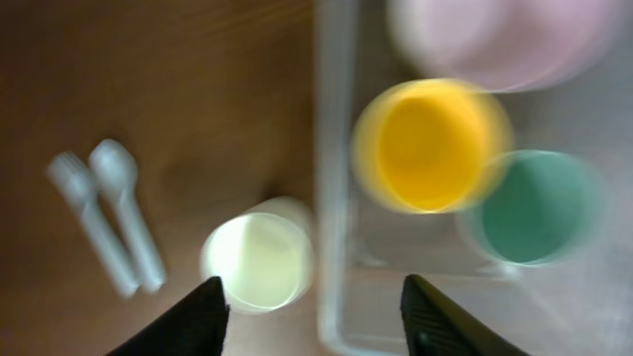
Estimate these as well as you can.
| left-right and up-down from the gripper axis to the pink bowl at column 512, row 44 | Right: 13.7 centimeters and up: 5.8 centimeters |
| left-right and up-down from the gripper axis to the yellow cup | Right: 6.9 centimeters and up: 1.2 centimeters |
| the pink bowl distance along gripper axis | 17.2 centimeters |
| the yellow cup ahead of fingertips along the tool axis | 11.7 centimeters |
